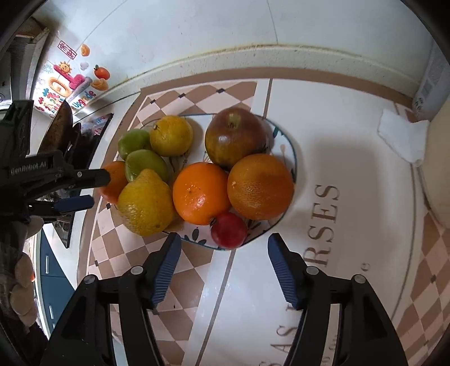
Prompt: Tell which is farther away: the patterned plate at 291,157 or the small red fruit at 228,229. Reply in plain English.
Response: In terms of distance to the camera, between the patterned plate at 291,157 and the small red fruit at 228,229 the larger belongs to the patterned plate.

Prompt: For my lab report, what is the width of the small red fruit at 228,229? Reply in plain English.
Response: Edge to edge, the small red fruit at 228,229 spans 3.1 cm.

Prompt: need distance the yellow lemon at 145,202 to the red-brown apple at 235,138
Reply in plain English.
Response: distance from the yellow lemon at 145,202 to the red-brown apple at 235,138 is roughly 10.2 cm

